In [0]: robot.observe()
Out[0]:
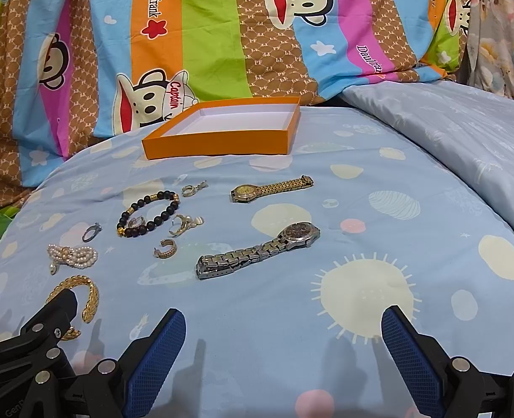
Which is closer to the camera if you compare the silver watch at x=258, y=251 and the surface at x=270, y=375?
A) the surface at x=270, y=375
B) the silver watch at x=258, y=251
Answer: A
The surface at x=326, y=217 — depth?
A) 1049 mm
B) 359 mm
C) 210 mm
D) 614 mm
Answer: C
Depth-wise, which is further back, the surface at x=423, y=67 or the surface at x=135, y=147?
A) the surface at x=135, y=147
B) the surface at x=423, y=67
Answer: B
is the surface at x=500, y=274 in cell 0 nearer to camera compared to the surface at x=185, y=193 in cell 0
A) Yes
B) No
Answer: A
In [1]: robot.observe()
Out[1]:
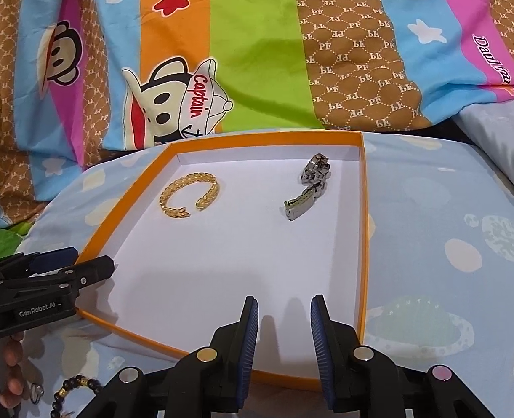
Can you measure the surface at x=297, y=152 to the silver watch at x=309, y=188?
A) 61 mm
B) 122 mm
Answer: A
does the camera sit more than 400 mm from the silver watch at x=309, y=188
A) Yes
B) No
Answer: B
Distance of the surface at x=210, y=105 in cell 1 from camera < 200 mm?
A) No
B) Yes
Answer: A
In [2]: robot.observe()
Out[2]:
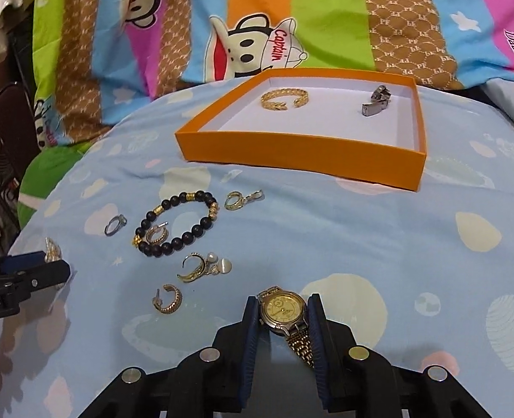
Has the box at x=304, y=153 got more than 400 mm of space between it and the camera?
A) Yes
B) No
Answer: B
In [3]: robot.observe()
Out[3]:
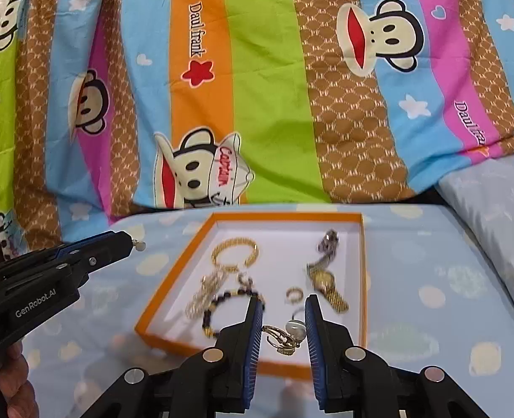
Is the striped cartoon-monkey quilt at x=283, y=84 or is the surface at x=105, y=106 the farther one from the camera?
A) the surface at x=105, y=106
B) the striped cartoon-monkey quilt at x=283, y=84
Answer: A
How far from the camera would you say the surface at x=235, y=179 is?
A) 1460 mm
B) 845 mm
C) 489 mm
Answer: C
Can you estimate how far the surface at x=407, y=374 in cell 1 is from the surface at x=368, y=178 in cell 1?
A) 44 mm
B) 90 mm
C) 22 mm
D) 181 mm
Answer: D
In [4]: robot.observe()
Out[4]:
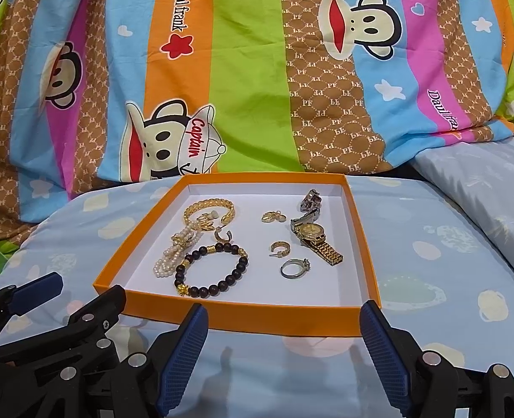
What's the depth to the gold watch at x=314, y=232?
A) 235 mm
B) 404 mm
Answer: A
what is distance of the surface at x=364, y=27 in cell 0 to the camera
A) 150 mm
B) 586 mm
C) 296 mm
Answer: B
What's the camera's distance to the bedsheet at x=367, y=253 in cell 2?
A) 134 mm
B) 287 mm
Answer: A
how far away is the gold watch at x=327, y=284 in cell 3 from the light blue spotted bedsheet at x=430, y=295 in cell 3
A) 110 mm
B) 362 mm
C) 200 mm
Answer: A
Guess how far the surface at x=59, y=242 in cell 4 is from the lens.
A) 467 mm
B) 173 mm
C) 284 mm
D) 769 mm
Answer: C
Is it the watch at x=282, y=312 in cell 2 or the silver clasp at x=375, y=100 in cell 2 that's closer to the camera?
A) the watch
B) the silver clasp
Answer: A
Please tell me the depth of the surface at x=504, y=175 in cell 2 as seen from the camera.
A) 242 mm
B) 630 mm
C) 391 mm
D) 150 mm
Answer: D
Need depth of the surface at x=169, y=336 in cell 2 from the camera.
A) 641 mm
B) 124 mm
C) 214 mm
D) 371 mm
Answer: B
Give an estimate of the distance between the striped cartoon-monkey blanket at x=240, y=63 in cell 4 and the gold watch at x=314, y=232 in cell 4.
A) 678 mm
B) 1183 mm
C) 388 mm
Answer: C
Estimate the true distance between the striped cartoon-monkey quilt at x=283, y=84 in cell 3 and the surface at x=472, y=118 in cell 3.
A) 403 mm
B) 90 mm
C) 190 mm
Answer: A
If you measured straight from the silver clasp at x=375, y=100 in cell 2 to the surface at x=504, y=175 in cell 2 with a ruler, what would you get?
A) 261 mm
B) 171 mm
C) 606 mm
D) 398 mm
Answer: B
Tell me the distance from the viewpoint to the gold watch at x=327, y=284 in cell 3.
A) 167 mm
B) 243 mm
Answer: B
